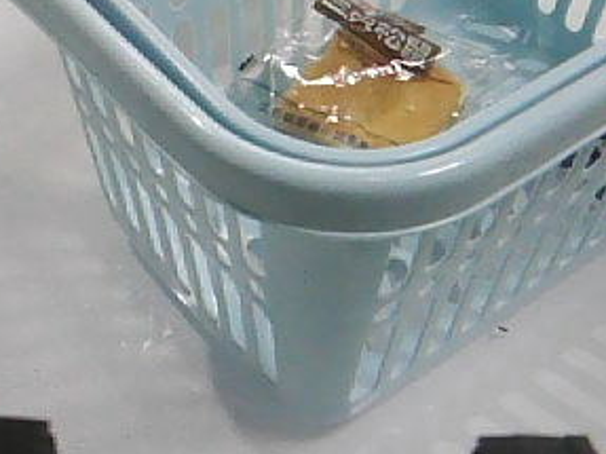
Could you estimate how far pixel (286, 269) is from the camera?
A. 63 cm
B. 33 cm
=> B
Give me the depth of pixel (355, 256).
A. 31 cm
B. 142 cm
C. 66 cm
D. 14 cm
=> A
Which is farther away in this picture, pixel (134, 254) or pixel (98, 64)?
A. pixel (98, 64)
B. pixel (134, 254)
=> B
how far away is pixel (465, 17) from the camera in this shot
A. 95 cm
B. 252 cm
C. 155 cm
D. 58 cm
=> D
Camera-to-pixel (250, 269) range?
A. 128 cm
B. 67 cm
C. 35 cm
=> C
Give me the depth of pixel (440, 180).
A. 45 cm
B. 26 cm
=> B
